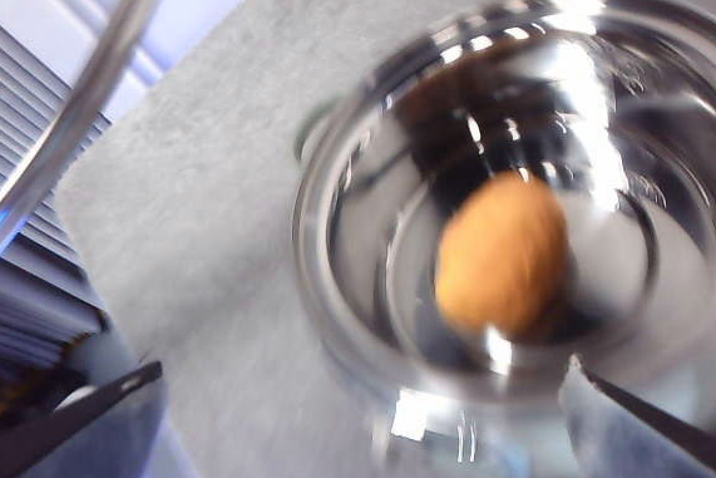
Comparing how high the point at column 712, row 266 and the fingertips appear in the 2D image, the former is higher.
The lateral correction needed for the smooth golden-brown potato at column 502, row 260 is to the right.
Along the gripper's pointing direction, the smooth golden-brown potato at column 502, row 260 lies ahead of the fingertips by 15 cm.
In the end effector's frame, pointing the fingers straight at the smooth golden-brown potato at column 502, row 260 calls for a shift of 7 cm to the right and 3 cm down.
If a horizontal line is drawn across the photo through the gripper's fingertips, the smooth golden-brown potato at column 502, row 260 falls above it.
